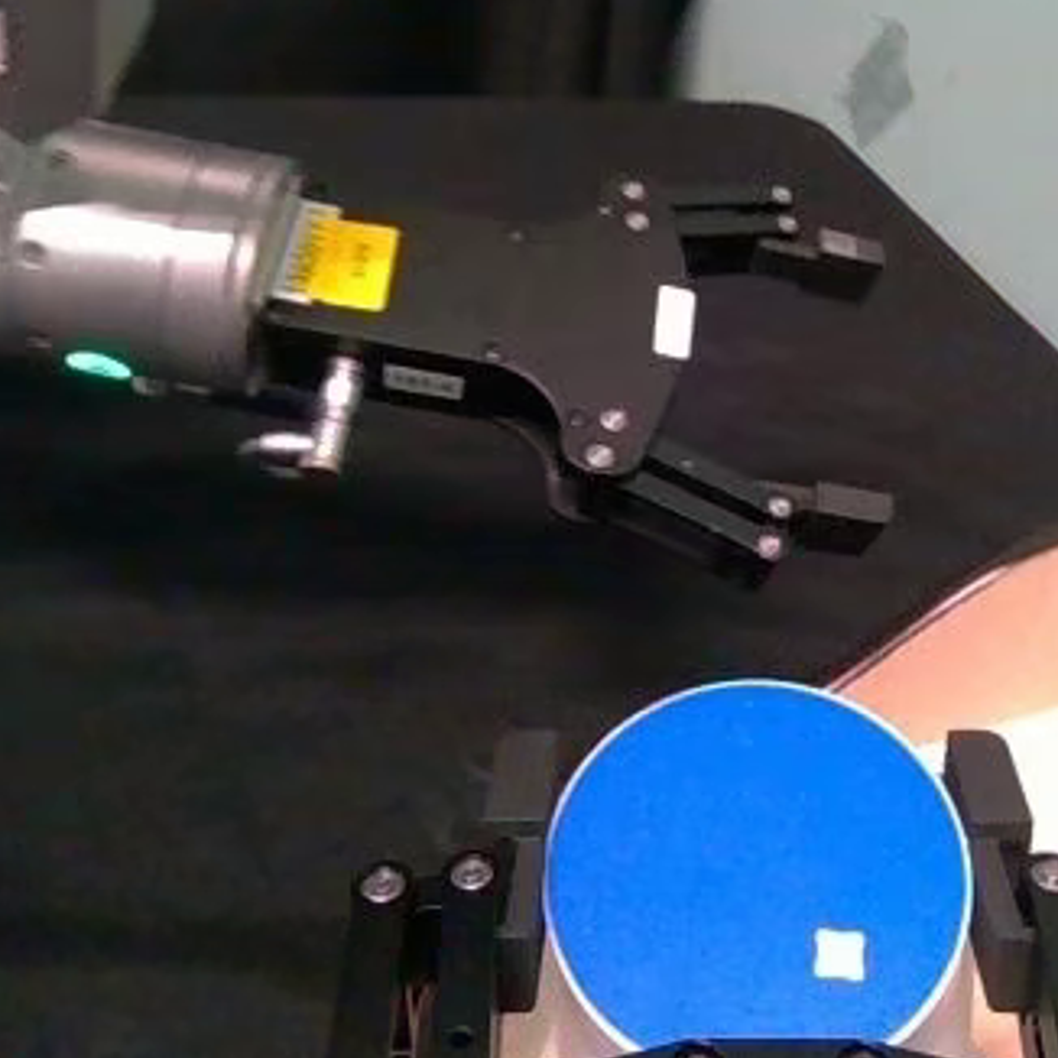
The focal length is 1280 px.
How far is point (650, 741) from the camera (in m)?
0.151
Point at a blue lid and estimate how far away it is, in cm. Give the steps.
Pixel: (754, 845)
Endpoints: (549, 868), (964, 857)
Span in the image = √((964 - 549)² + (868 - 857)²) = 415 px
Actual span ≈ 4.6 cm
Depth = focal length × actual span / span in the image = 1280 × 4.6 / 415 = 14.2 cm
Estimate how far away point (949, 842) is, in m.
0.142
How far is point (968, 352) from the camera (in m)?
0.593
